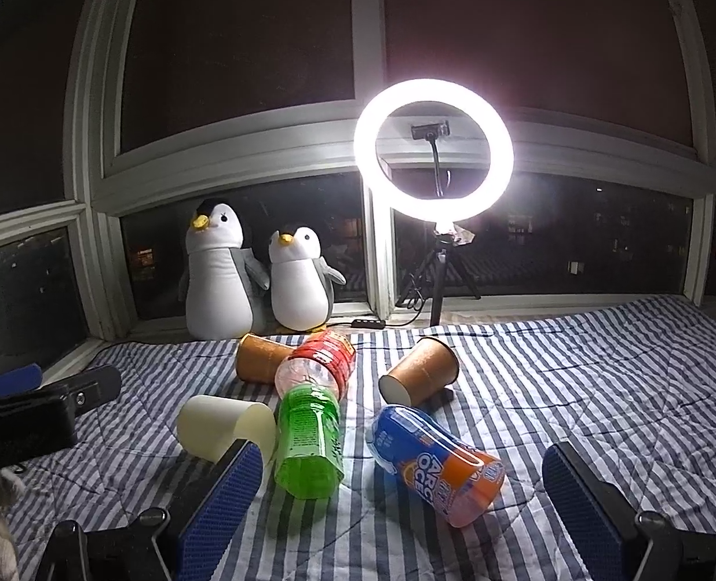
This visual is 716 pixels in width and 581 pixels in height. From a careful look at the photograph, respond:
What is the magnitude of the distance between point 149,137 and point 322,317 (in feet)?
2.027

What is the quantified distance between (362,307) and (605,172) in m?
0.646

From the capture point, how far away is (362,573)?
20.7 cm

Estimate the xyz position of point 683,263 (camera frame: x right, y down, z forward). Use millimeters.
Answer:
(921, -124, 710)

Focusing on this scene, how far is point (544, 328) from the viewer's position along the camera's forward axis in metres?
0.590

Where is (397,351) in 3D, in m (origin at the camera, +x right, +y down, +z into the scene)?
(0.063, 0.099, 0.575)

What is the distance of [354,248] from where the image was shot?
2.570 ft

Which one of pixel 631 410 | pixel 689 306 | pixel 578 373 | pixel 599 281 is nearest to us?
pixel 631 410

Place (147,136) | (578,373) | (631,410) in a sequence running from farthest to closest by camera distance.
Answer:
(147,136), (578,373), (631,410)

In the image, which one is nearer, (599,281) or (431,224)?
(431,224)

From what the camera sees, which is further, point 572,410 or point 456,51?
point 456,51

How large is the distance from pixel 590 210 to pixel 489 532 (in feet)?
2.517

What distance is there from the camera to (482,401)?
414 millimetres

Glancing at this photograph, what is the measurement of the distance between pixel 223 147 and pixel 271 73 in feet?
0.620

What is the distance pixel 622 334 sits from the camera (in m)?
0.520

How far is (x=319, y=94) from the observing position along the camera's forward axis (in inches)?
26.08

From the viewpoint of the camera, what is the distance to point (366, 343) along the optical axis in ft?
2.009

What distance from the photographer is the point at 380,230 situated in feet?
2.364

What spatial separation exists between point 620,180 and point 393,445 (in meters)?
0.794

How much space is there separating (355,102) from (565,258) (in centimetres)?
58.8

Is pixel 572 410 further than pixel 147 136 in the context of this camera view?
No

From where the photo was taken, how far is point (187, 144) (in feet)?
2.242

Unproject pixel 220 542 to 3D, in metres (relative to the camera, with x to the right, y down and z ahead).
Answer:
(-0.041, 0.067, 0.075)
